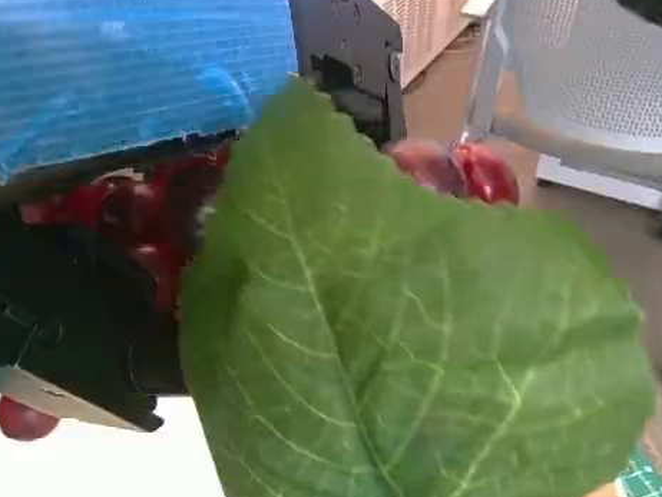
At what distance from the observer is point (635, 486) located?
0.258m

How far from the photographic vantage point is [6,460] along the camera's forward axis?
0.220 metres

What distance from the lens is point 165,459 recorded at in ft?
0.880

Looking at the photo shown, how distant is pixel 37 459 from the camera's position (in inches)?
9.36

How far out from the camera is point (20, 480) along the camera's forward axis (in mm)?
223

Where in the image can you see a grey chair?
(622,75)

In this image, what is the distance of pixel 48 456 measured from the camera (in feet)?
0.800

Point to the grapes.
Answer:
(144, 216)

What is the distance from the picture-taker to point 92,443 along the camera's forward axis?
10.58 inches
